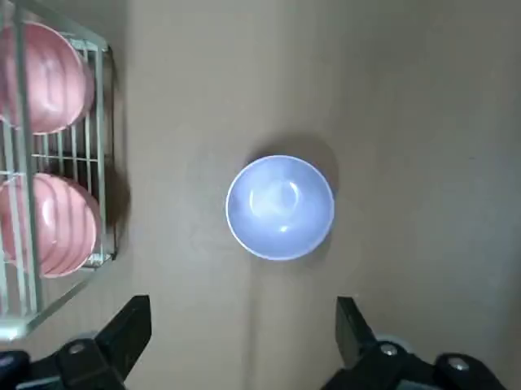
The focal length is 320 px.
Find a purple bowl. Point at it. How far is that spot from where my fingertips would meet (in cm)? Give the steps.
Where the fingertips would meet: pixel (245, 301), depth ≈ 15.6 cm
Purple bowl: pixel (281, 208), depth ≈ 43.7 cm
Forward = object depth - fingertip depth = 43.7 - 15.6 = 28.1 cm
Right of the fingertips ≈ 3.5 cm
Down from the fingertips ≈ -3.8 cm
Distance = √(forward² + right² + down²) = √(28.1² + 3.5² + (-3.8)²) = 28.6 cm
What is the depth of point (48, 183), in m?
0.397
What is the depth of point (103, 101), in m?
0.421
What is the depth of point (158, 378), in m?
0.510
